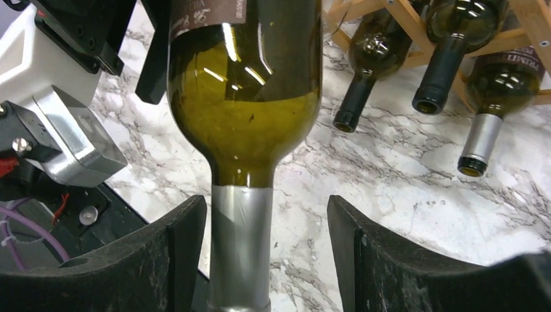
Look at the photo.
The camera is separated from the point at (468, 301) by 4.6 centimeters.
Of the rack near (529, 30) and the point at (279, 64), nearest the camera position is the point at (279, 64).
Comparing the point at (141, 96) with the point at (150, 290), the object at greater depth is the point at (141, 96).
